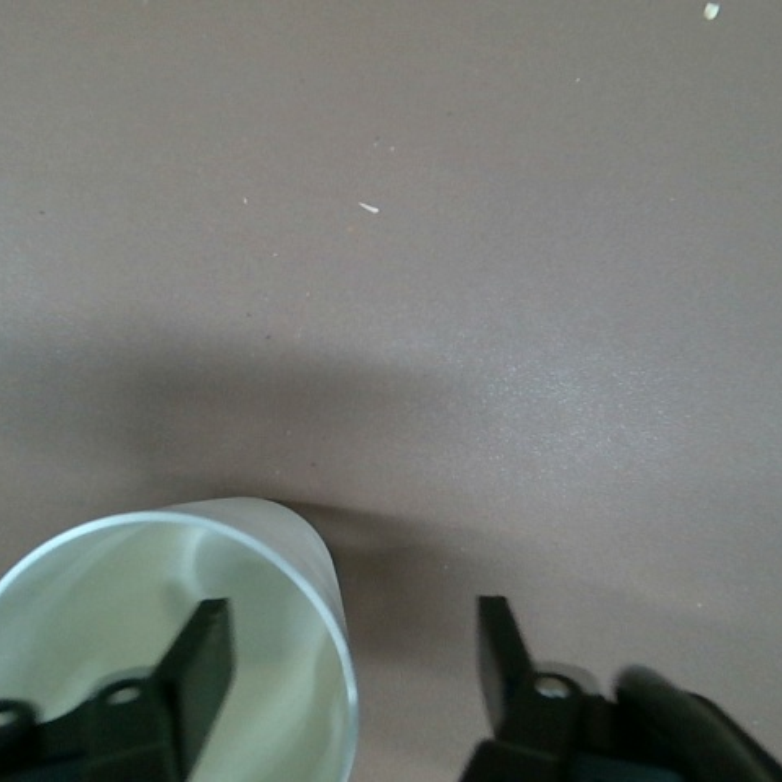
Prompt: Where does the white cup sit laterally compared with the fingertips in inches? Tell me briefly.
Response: Something like 2.5 in left.

